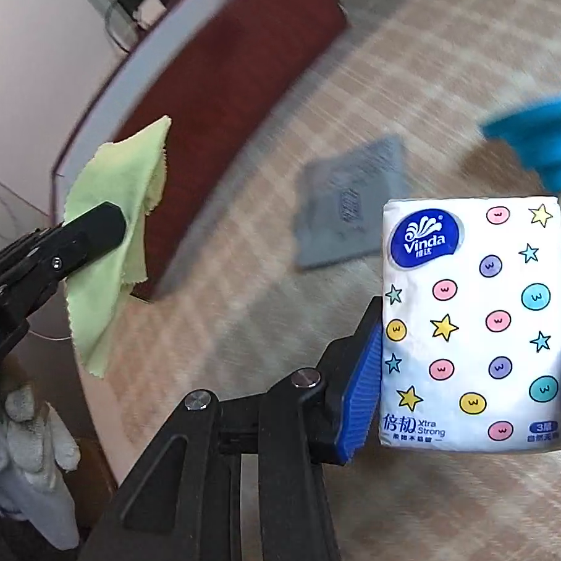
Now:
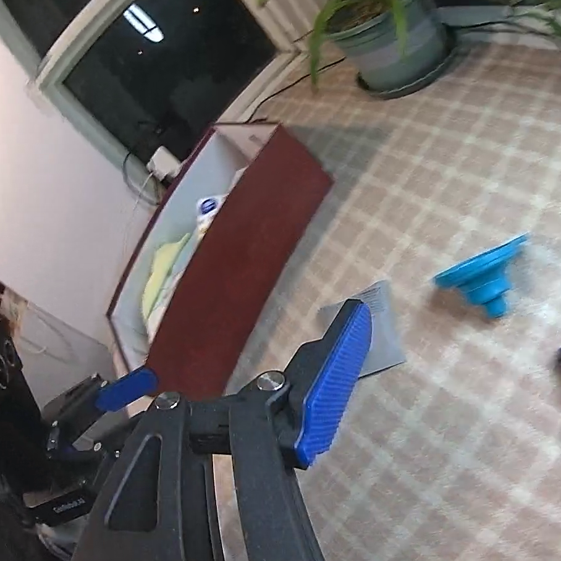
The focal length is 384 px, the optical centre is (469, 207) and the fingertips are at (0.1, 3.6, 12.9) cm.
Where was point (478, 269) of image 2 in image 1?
[546, 114]
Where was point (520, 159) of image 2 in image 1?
out of view
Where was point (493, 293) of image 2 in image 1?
out of view
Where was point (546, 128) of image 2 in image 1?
out of view
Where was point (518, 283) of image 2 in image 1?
out of view
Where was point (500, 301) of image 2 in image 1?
out of view
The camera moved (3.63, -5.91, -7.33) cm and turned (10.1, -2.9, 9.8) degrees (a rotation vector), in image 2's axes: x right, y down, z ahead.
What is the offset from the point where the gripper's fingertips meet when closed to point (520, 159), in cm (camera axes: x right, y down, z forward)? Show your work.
Same point in image 1: out of view, so can't triangulate
Depth ~ 34.1 cm
Right of the camera ~ 4.6 cm
Down from the camera ~ -4.4 cm
From the fingertips = (right, down, depth) - fingertips = (4.6, -4.4, 34.1) - (0.1, 3.6, 12.9) = (4.5, -8.0, 21.2) cm
If I closed now, would that point be between the fingertips? no
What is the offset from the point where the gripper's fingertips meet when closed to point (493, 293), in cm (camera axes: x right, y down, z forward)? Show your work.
Same point in image 1: out of view, so can't triangulate
Depth ~ 25.0 cm
Right of the camera = (x - centre x) * depth / focal length = (493 - 469) * 25.0 / 384 = 1.6 cm
Down from the camera = (y - centre y) * depth / focal length = (293 - 207) * 25.0 / 384 = 5.6 cm
From the fingertips = (right, down, depth) - fingertips = (1.6, 5.6, 25.0) - (0.1, 3.6, 12.9) = (1.5, 2.0, 12.1) cm
If I closed now, would that point be between the fingertips? no
